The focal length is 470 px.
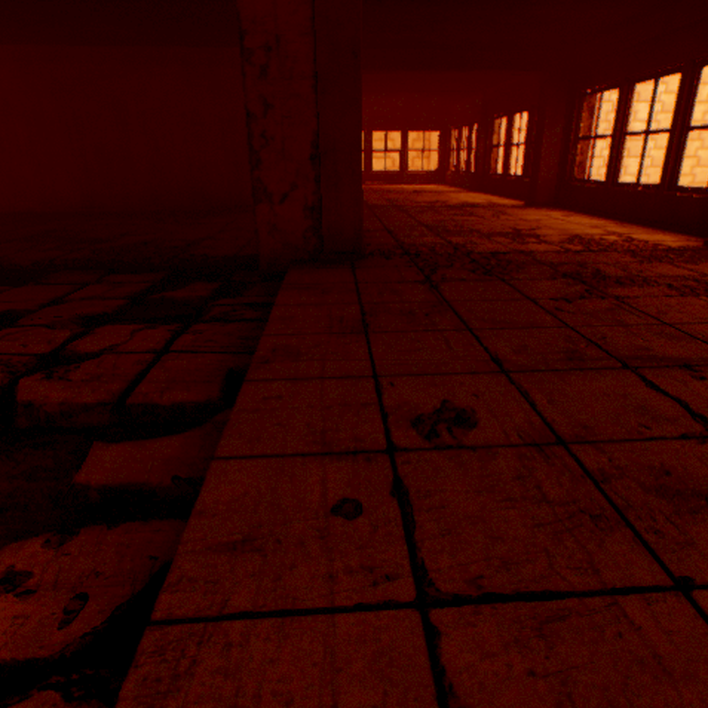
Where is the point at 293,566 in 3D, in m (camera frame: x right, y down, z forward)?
(-0.13, 0.48, 1.09)

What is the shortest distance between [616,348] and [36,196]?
9.96 meters

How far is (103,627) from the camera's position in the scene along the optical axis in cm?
106

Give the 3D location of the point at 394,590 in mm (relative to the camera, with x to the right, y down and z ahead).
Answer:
(87, 500, 1022)

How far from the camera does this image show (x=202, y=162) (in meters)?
8.62

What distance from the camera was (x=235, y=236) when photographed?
19.1 ft

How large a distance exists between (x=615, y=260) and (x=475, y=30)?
469cm

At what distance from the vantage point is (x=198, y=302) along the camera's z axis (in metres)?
3.60

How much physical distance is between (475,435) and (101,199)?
933 cm

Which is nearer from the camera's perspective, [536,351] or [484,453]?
[484,453]

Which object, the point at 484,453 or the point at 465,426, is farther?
the point at 465,426

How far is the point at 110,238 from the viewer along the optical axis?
5777 mm

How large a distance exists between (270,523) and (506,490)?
2.10 feet

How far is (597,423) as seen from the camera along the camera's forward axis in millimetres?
1627

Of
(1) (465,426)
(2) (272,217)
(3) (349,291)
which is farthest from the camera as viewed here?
(2) (272,217)

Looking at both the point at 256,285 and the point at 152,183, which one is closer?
the point at 256,285

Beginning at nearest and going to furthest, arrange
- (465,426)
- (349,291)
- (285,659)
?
1. (285,659)
2. (465,426)
3. (349,291)

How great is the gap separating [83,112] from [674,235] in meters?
9.37

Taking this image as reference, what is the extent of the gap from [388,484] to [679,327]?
6.96ft

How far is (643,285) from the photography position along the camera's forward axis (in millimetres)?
3380

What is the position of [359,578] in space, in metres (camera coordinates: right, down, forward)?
(0.02, 0.49, 1.05)

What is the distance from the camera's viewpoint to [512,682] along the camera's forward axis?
0.84 m

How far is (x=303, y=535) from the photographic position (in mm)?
1177
